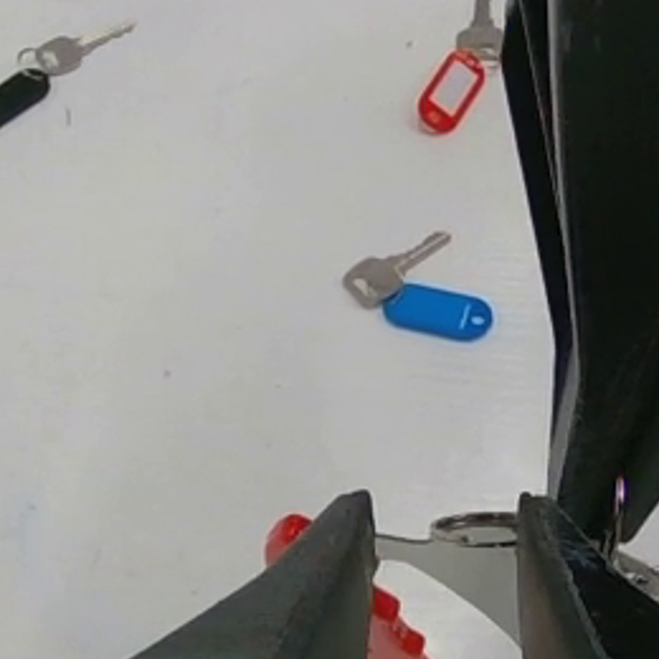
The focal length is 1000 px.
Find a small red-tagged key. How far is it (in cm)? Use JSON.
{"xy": [449, 97], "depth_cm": 48.3}
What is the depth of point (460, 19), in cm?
51.3
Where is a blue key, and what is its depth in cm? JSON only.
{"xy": [427, 310], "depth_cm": 43.1}
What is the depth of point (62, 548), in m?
0.392
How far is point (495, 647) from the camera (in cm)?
37.0
